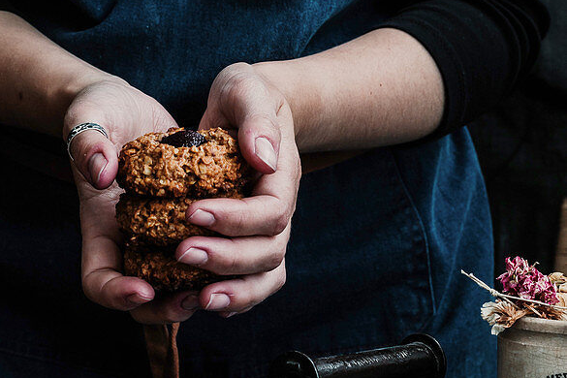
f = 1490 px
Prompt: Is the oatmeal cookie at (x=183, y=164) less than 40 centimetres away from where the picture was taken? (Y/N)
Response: N

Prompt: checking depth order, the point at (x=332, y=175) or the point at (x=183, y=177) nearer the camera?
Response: The point at (x=183, y=177)

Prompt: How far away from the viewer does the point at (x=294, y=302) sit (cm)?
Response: 99.0 centimetres

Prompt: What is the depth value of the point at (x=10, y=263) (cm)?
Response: 100.0 centimetres

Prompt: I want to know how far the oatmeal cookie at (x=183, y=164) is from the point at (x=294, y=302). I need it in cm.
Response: 22.6 centimetres

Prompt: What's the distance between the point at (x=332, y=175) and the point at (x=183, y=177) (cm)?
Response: 22.3 centimetres

